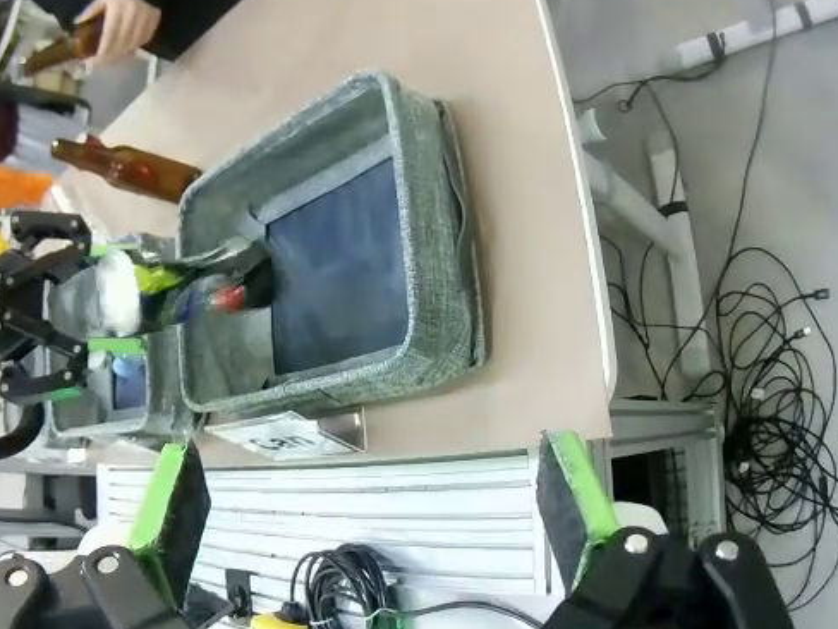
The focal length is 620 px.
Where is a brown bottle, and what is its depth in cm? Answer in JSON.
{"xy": [131, 169], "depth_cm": 70.8}
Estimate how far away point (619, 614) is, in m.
0.080
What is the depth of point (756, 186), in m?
1.126
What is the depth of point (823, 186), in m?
1.014
